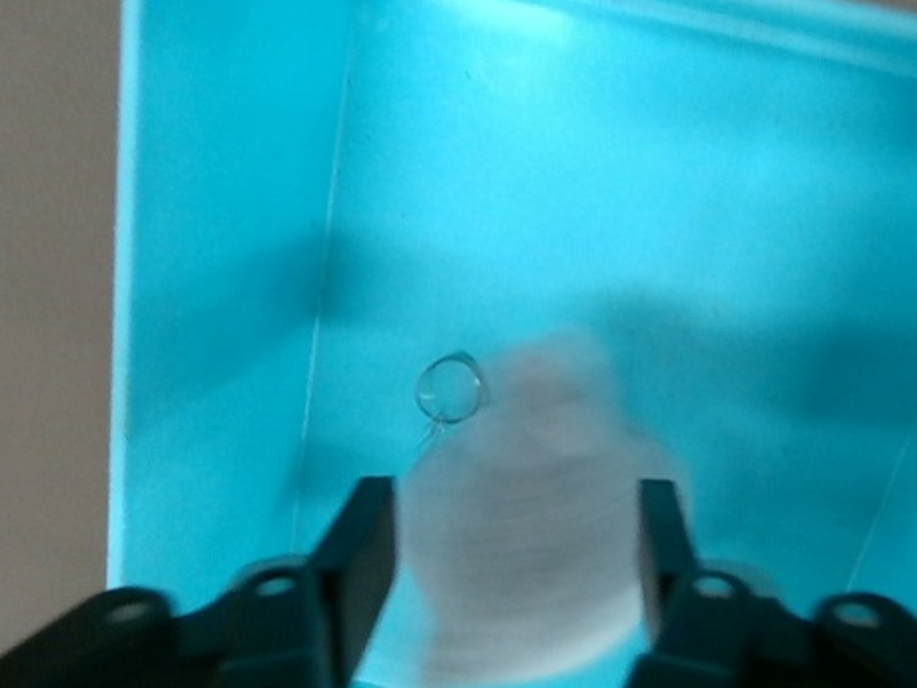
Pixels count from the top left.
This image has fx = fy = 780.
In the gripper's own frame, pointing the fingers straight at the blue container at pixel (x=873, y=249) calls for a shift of 11.3 cm to the right and 5.5 cm up.
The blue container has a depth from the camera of 25.7 cm.
